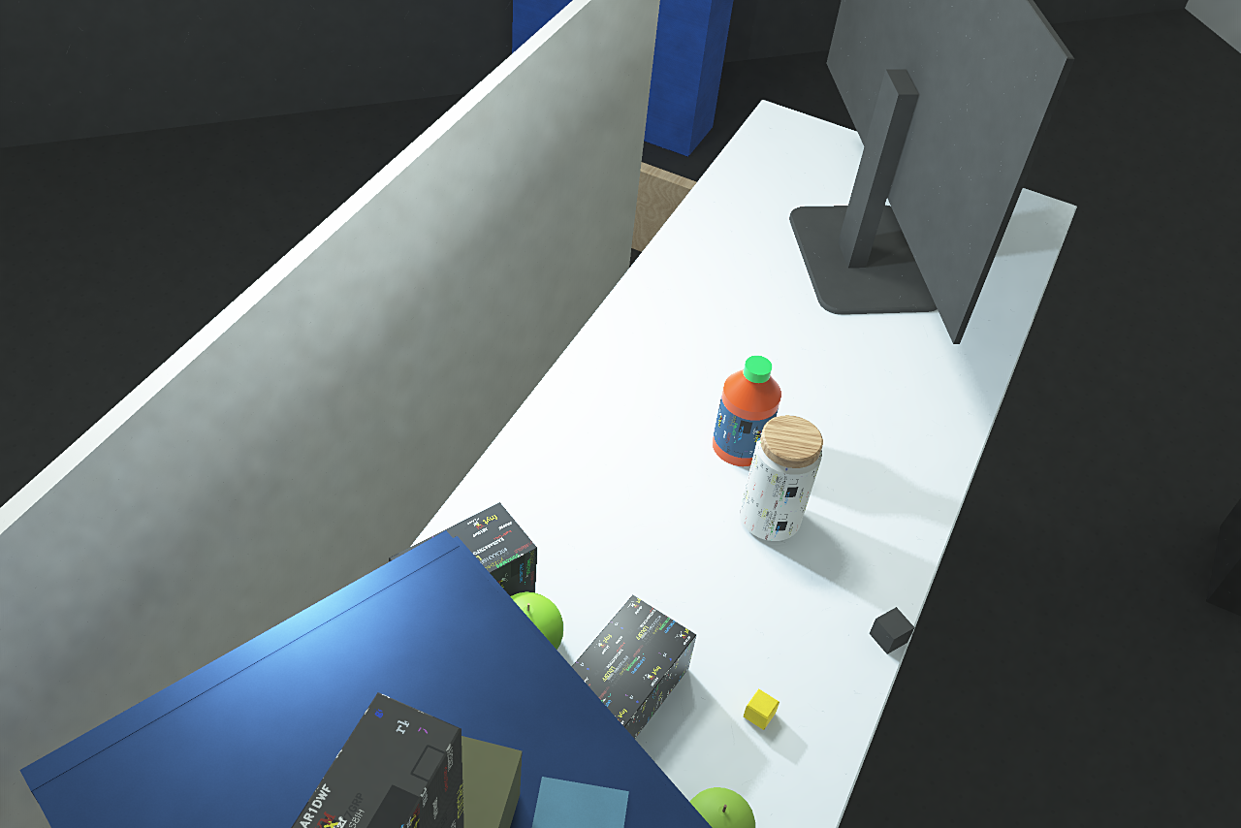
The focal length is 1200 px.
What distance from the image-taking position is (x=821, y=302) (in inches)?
62.11

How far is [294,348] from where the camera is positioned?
1288 millimetres

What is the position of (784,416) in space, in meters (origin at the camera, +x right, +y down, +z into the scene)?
(0.171, 0.003, 1.251)

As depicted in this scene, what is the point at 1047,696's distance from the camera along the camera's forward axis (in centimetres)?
227.7

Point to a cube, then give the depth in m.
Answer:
[761, 709], 1.146 m

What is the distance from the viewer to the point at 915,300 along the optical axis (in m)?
1.59

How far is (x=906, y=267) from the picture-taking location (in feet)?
5.38

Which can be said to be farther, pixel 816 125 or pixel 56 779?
pixel 816 125

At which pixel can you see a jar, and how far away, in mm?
(781, 477), 1229 mm

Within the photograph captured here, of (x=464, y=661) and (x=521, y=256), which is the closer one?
(x=464, y=661)

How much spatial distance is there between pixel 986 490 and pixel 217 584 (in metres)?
1.79

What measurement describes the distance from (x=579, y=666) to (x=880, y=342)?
25.85 inches

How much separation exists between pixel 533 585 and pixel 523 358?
0.77 metres

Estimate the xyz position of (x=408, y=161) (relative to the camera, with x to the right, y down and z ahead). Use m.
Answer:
(-0.241, -0.287, 1.366)

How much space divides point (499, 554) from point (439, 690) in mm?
463

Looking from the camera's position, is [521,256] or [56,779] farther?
[521,256]

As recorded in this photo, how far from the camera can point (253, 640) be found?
724mm

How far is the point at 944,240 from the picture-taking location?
4.527 ft

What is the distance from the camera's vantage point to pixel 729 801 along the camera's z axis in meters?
1.04
